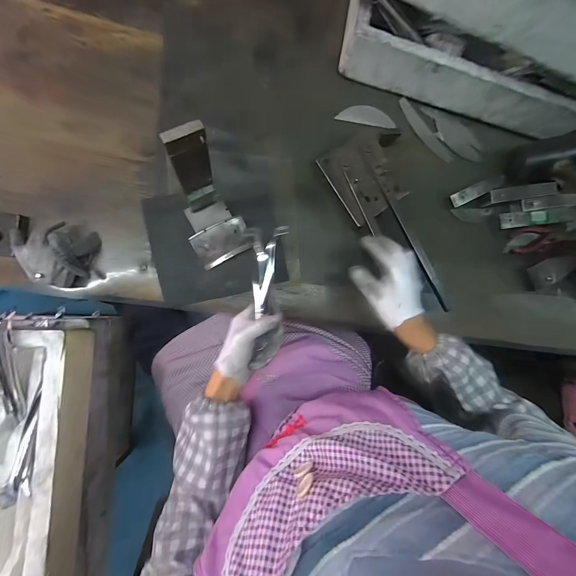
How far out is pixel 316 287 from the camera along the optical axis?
499mm

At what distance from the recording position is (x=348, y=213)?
19.10 inches

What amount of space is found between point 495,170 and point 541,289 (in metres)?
0.264

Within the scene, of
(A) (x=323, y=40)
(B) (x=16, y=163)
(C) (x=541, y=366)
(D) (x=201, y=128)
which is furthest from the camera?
(C) (x=541, y=366)

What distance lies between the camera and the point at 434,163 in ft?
1.747

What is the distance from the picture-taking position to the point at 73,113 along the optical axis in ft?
1.462

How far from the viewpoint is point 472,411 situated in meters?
0.360

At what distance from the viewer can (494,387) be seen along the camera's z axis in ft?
1.184

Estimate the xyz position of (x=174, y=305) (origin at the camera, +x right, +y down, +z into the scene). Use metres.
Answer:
(-0.188, 0.029, 0.451)

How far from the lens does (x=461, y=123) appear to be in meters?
0.588

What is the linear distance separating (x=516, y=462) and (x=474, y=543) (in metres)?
0.069

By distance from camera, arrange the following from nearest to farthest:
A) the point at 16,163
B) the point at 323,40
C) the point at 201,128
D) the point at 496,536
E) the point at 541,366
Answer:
1. the point at 496,536
2. the point at 201,128
3. the point at 16,163
4. the point at 323,40
5. the point at 541,366

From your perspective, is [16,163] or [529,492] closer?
[529,492]

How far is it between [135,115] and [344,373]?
0.545 metres

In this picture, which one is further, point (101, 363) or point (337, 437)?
point (101, 363)

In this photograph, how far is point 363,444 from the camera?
248 millimetres

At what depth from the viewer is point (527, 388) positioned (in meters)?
1.105

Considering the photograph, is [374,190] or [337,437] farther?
[374,190]

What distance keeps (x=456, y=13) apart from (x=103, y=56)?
55.4cm

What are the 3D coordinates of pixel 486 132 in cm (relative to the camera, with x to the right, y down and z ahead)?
(42.3, -33.2, 57.9)

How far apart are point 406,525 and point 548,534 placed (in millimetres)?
79

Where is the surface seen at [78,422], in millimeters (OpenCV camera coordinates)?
(-323, 207, 417)

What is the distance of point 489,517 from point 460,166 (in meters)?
0.579
